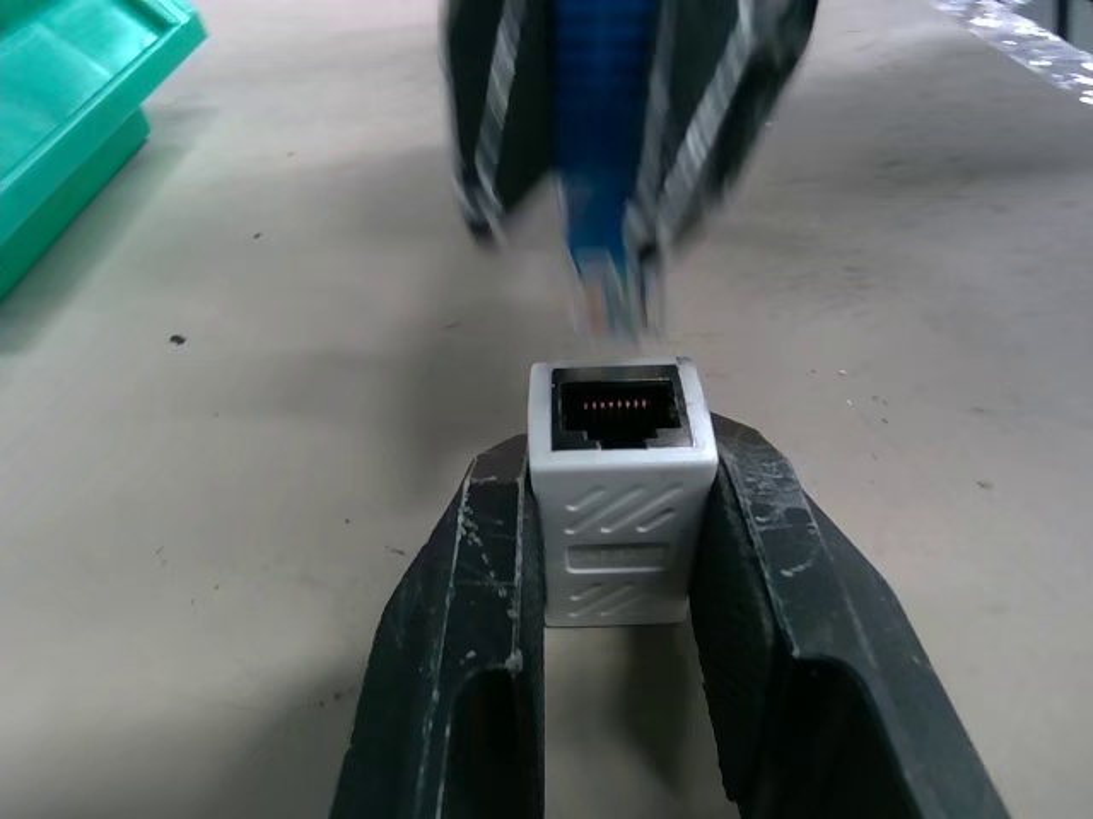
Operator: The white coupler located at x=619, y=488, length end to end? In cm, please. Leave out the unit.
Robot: 3.4
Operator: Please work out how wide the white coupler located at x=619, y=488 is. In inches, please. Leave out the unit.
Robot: 0.8
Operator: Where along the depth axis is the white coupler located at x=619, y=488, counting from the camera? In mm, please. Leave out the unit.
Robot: 76
